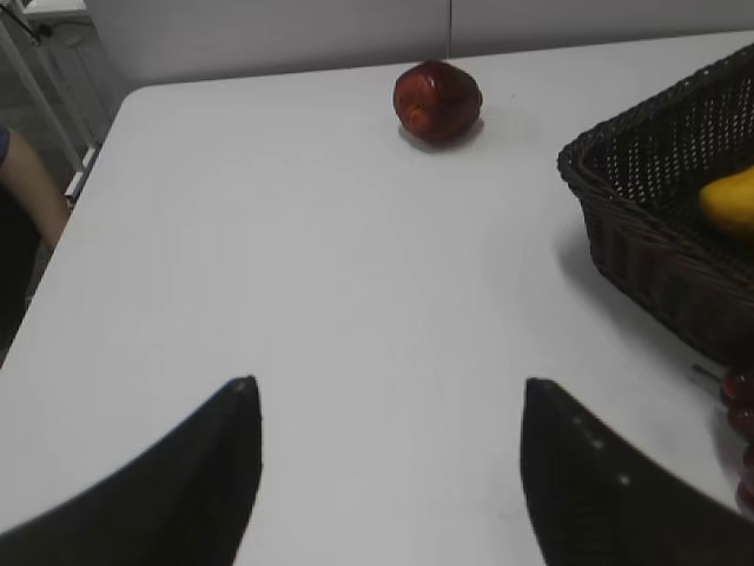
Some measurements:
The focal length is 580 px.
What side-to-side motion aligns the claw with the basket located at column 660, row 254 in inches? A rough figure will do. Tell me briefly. My estimate is 6 inches right.
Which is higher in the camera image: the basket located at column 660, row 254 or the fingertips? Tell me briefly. In the camera image, the basket located at column 660, row 254 appears higher than the fingertips.
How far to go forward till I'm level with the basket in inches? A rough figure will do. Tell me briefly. About 9 inches, forward only.
